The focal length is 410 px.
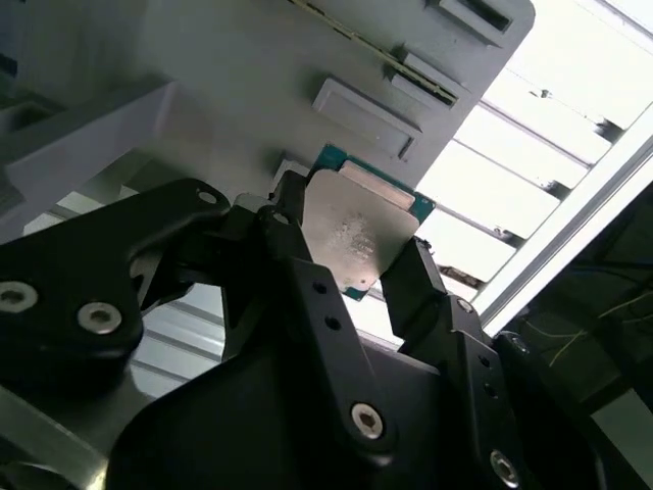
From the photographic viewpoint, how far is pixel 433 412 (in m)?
0.079

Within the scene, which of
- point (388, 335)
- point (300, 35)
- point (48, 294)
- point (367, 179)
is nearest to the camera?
point (48, 294)

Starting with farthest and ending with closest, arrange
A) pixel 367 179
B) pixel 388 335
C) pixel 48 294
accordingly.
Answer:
pixel 388 335 → pixel 367 179 → pixel 48 294

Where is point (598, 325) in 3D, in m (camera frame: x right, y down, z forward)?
(0.909, 0.273, 1.328)

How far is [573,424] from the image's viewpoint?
0.086m

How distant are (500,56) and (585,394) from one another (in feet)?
5.809

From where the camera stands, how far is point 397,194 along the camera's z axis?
13.9 cm

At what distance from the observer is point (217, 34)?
0.197 meters

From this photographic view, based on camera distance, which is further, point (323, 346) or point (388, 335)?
point (388, 335)

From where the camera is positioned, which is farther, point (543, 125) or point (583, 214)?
point (583, 214)

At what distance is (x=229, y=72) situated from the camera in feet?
0.675

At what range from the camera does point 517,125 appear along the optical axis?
222 mm

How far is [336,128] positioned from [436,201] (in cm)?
7.8

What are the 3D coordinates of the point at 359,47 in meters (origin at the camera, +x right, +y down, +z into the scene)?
(0.017, -0.096, 0.197)

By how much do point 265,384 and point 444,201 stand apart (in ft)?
0.663

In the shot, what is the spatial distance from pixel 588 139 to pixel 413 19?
12.1 cm

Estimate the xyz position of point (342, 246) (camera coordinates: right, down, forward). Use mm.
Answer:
(6, 1, 147)

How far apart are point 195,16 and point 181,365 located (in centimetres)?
26.0

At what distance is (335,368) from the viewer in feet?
0.222

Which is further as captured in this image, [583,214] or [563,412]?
[583,214]

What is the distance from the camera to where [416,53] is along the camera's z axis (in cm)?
19.7

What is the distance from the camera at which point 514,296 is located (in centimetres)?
28.2

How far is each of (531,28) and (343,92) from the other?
92mm
